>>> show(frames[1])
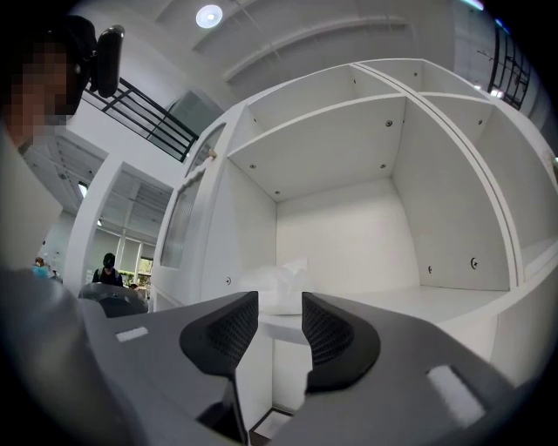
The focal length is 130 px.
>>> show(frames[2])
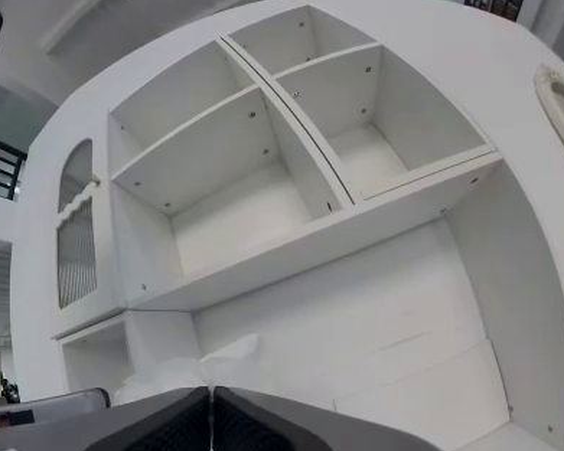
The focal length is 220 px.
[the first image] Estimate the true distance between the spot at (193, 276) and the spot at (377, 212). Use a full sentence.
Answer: The vector from the spot at (193, 276) to the spot at (377, 212) has a length of 16.9 inches.
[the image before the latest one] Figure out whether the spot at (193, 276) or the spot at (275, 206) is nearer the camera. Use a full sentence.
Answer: Comparing the spot at (275, 206) and the spot at (193, 276), the smaller distance from the camera belongs to the spot at (193, 276).
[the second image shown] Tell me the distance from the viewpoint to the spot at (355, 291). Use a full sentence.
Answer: The z-distance from the camera to the spot at (355, 291) is 19.2 inches.
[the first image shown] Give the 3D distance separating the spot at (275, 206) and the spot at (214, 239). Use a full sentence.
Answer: A string stretched from the spot at (275, 206) to the spot at (214, 239) would measure 10.8 inches.
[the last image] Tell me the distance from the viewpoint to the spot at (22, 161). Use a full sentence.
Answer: The spot at (22, 161) appears at a camera distance of 53.7 inches.
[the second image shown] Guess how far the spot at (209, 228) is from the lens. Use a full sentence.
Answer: The camera sees the spot at (209, 228) at a depth of 23.6 inches.
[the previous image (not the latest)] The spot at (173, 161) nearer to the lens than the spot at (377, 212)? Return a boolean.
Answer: false
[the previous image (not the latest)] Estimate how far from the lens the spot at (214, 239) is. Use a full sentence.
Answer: The camera sees the spot at (214, 239) at a depth of 8.7 inches.
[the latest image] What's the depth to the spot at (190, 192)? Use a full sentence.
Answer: The spot at (190, 192) sits 23.3 inches from the camera.
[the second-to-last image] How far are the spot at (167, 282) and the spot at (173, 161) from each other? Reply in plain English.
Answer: Straight-line distance, the spot at (167, 282) to the spot at (173, 161): 82.3 inches.
